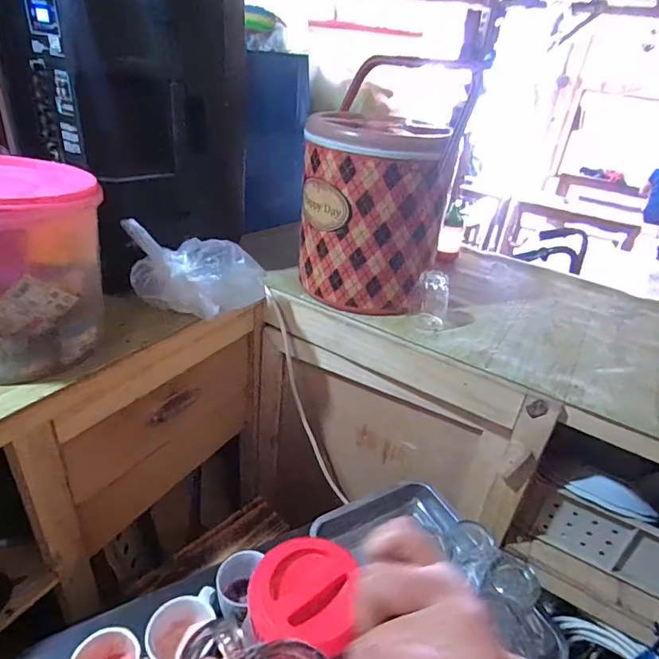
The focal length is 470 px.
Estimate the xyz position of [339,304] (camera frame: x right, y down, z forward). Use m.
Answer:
(0.019, -0.047, 0.880)

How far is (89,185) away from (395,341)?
52.9 centimetres

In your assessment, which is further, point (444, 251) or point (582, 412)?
point (444, 251)

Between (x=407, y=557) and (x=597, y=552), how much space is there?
0.82 m

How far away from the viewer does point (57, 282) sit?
1.989ft

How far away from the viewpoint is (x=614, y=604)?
806 millimetres

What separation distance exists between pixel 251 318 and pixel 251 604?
22.79 inches

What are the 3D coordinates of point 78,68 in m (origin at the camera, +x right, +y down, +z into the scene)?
(-0.374, -0.389, 0.693)

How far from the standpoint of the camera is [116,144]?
76.1 centimetres

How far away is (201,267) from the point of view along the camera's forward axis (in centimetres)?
74.9

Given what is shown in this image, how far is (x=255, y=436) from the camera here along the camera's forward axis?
1.14m

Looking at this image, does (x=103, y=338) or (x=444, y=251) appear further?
(x=444, y=251)

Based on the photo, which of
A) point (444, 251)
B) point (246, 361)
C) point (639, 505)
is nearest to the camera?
point (639, 505)

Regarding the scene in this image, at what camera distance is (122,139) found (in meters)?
0.76

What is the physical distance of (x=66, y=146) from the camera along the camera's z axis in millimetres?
811

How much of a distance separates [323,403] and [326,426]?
57 mm

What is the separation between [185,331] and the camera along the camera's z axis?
81.1cm

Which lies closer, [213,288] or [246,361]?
[213,288]

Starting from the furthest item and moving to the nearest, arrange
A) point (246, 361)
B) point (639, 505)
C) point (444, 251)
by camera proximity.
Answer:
point (444, 251) → point (246, 361) → point (639, 505)

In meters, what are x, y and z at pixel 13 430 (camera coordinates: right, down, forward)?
(-0.396, 0.126, 0.584)

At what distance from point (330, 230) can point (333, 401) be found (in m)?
0.38

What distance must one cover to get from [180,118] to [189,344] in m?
0.38

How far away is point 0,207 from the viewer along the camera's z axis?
0.56 metres
